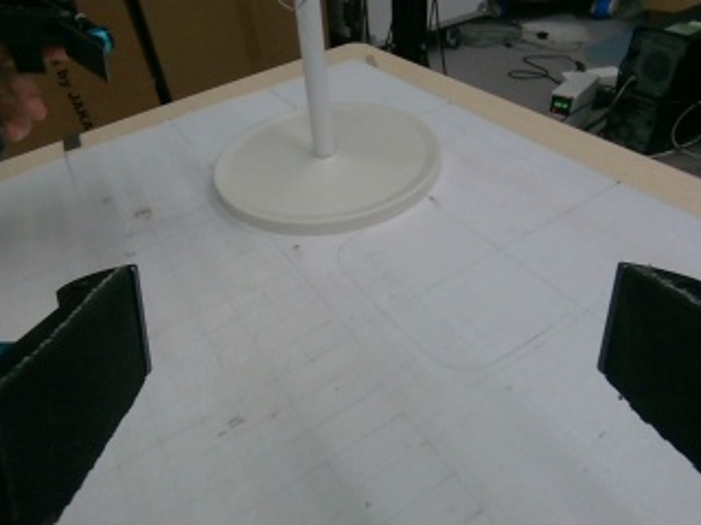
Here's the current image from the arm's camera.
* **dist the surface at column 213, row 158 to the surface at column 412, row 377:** 32 cm.
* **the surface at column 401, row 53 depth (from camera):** 151 cm.
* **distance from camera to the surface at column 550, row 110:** 165 cm.
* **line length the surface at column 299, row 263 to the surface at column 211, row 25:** 182 cm.
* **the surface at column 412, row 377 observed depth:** 27 cm.
